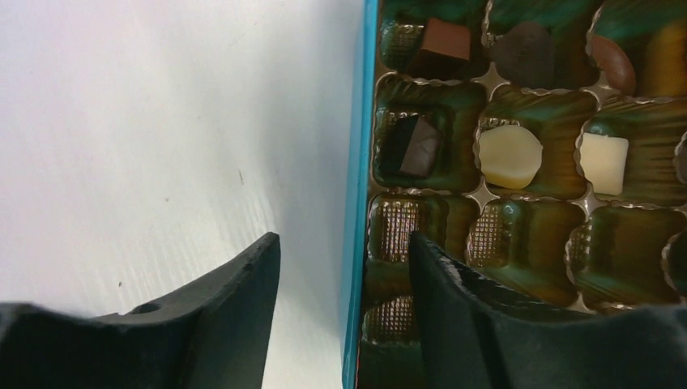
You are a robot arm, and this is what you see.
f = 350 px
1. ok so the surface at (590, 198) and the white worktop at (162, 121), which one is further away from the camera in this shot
white worktop at (162, 121)
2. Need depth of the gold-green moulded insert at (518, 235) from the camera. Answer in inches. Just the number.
6.4
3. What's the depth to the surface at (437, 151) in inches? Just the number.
5.9
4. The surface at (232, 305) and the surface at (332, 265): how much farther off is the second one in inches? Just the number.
3.6
